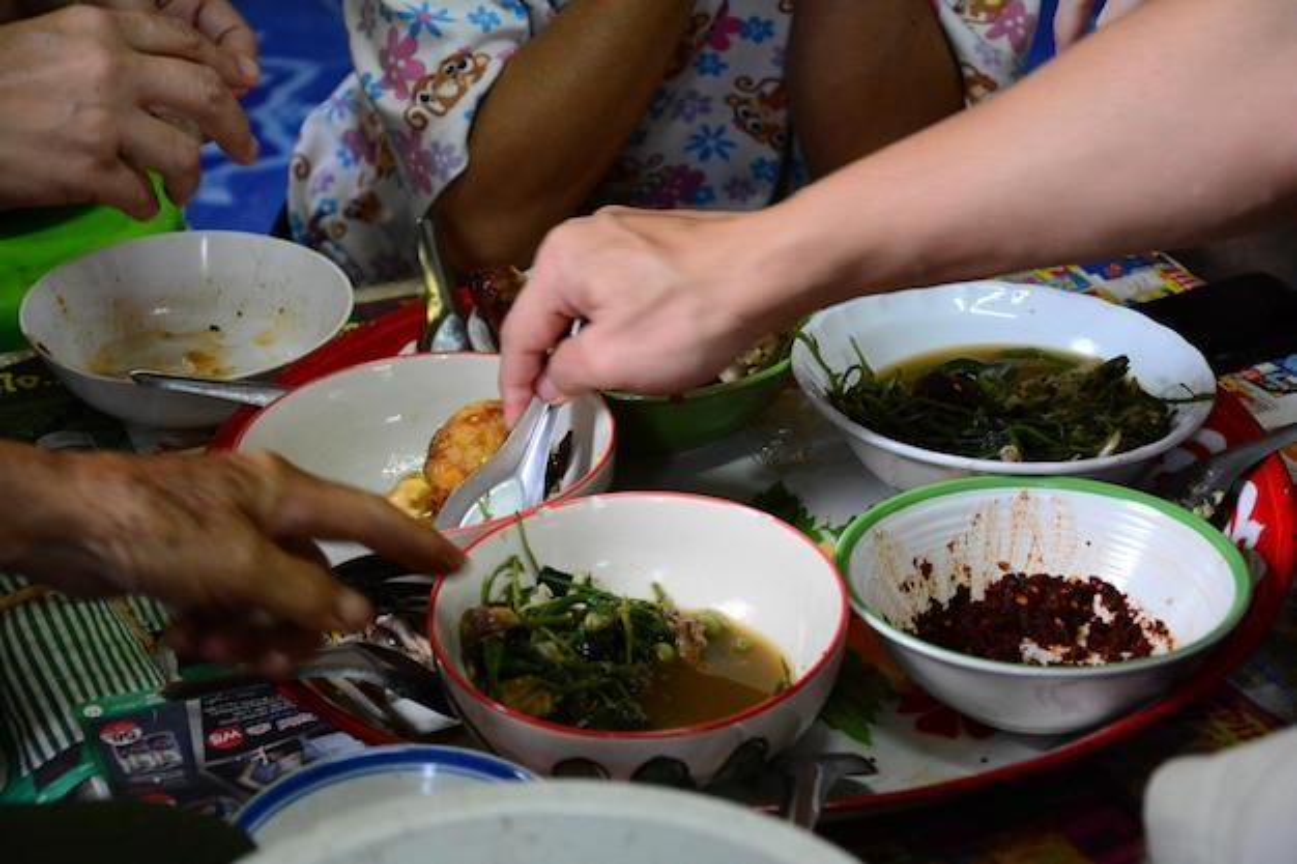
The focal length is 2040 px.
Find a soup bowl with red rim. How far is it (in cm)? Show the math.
Location: (690, 579)
Edge pixels: (429, 637), (848, 616)
Size in pixels = sqrt((848 - 429)^2 + (637 - 616)^2) = 420 px
Actual size ≈ 15.9 cm
Distance = focal length * actual size / size in pixels = 2040 * 15.9 / 420 = 77.2 cm
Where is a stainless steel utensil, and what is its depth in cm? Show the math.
Location: (336, 666)
Edge pixels: (162, 686), (436, 674)
Size in pixels = sqrt((436 - 162)^2 + (686 - 674)^2) = 274 px
Actual size ≈ 9.8 cm
Distance = focal length * actual size / size in pixels = 2040 * 9.8 / 274 = 73.0 cm
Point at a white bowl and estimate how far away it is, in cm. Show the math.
Location: (999, 328)
Edge pixels: (792, 357), (1215, 378)
Size in pixels = sqrt((1215 - 792)^2 + (378 - 357)^2) = 424 px
Actual size ≈ 19.8 cm
Distance = focal length * actual size / size in pixels = 2040 * 19.8 / 424 = 95.3 cm
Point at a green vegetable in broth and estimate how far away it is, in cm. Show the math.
Location: (1001, 405)
Edge pixels: (827, 392), (1192, 396)
Size in pixels = sqrt((1192 - 827)^2 + (396 - 392)^2) = 365 px
Actual size ≈ 16.0 cm
Distance = focal length * actual size / size in pixels = 2040 * 16.0 / 365 = 89.4 cm
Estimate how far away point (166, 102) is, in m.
0.983
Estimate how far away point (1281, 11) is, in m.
0.693
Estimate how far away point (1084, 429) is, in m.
0.870
